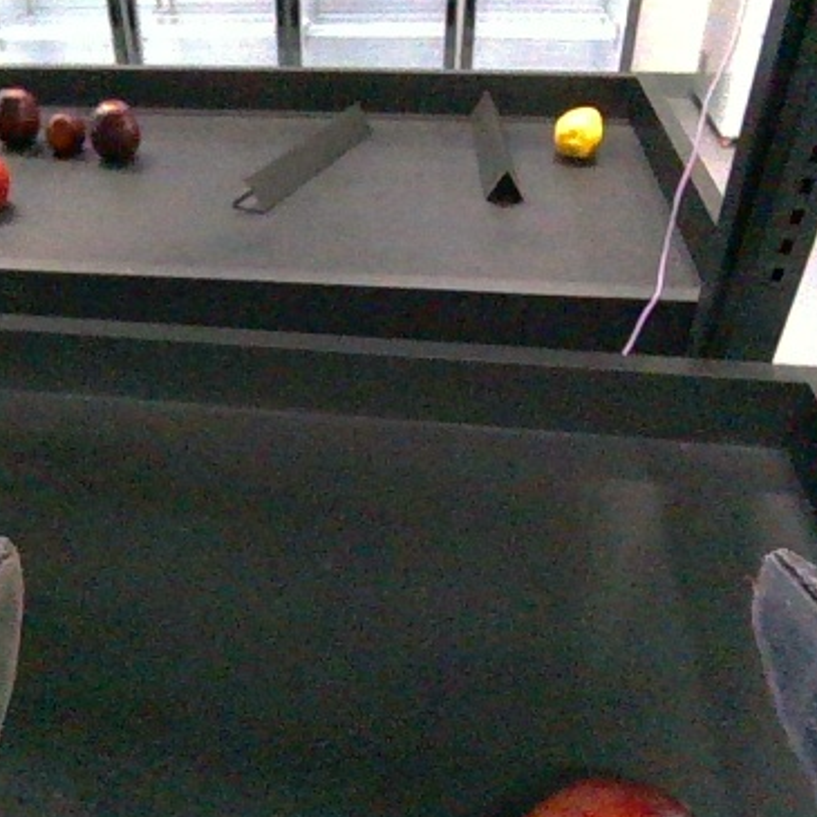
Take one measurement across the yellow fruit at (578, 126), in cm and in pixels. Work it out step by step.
True size ≈ 8.5 cm
Opposite edges: (578, 106), (578, 162)
Apparent size = 162 - 106 = 56 px
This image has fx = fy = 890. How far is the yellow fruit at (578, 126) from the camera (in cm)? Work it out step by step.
Depth = focal length * true size / apparent size = 890 * 8.5 / 56 = 135.1 cm
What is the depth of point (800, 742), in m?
0.090
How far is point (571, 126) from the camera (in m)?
1.303
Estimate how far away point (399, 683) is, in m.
0.572
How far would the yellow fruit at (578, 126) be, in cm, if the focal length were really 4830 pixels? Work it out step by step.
Depth = focal length * true size / apparent size = 4830 * 8.5 / 56 = 733.1 cm
